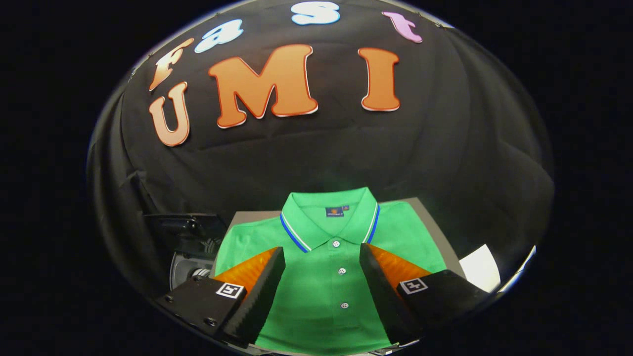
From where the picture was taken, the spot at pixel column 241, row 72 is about 34 cm away.
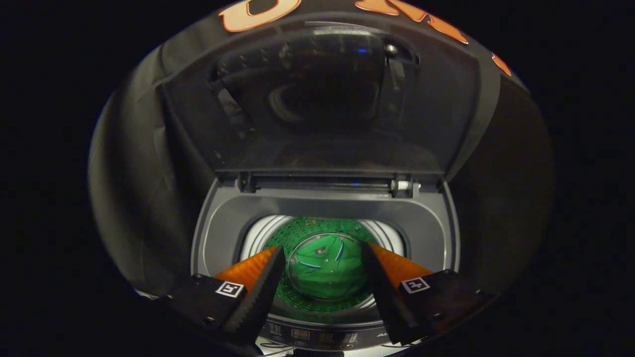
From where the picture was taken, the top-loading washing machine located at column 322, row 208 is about 24 cm away.
